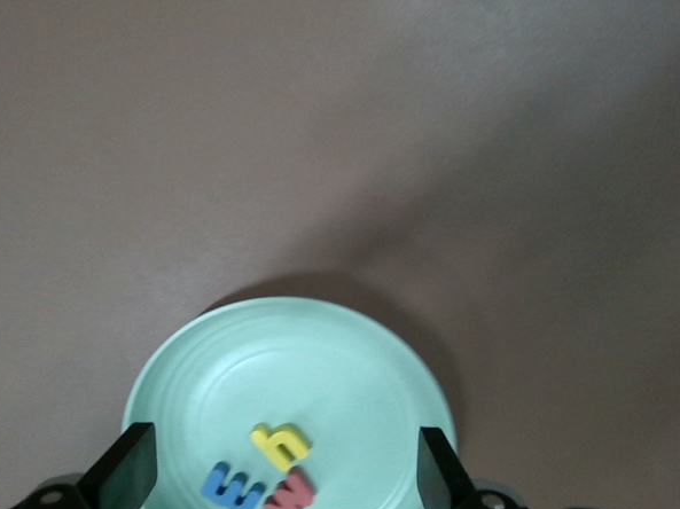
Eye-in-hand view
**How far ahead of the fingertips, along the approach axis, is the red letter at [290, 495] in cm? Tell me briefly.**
About 11.6 centimeters.

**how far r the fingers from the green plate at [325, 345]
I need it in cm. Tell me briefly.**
I estimate 11.1 centimeters.

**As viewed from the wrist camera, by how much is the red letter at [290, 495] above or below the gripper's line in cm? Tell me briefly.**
Move 8.9 centimeters down.

